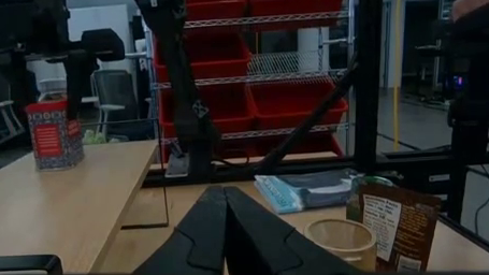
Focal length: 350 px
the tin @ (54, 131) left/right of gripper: left
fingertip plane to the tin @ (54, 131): 29.4 cm
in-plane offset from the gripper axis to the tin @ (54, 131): 17.9 cm to the left, 7.2 cm down
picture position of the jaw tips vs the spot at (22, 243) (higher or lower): higher
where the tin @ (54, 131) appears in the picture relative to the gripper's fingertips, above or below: above
